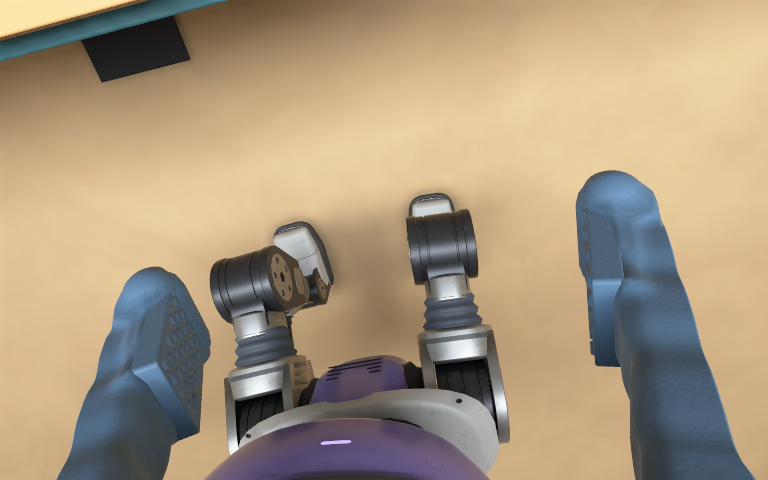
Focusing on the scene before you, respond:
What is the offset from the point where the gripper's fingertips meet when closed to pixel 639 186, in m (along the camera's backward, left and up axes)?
(0.023, -0.058, 0.019)

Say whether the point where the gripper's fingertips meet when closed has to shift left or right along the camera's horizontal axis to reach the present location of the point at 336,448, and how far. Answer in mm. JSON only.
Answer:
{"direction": "left", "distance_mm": 45}

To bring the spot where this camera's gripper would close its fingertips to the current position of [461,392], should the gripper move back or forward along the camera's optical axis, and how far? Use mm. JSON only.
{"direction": "forward", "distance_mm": 656}

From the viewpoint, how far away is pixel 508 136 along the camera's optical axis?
113.0 centimetres

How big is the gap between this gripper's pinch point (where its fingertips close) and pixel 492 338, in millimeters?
717

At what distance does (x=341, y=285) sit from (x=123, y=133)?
0.617 m

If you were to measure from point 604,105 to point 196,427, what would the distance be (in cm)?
115.9

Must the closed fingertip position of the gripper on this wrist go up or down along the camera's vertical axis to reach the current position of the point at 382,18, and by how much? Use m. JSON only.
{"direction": "up", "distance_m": 0.447}

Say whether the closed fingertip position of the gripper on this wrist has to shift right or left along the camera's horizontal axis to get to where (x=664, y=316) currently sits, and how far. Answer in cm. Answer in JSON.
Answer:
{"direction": "right", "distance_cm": 4.7}

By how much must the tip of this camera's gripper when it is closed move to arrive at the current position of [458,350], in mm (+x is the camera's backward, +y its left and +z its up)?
(-664, -118, -167)

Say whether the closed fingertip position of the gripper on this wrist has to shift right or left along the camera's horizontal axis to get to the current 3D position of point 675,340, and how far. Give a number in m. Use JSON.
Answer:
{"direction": "right", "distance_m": 0.046}

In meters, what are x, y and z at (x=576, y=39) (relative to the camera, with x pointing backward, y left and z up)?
(-1.031, -0.390, 0.406)

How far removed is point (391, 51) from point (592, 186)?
3.285 ft

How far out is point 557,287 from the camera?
132.5 centimetres

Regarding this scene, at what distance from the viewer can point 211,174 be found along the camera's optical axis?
1.174m

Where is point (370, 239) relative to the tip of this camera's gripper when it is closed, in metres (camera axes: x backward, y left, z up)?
(-1.121, 0.032, 0.008)

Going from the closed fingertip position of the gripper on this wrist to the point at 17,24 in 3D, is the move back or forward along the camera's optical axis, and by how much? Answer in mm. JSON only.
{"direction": "forward", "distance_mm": 160}

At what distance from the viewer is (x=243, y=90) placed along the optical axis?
42.59 inches

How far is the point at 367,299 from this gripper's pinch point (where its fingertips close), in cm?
121.9

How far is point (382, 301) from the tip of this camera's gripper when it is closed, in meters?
1.222
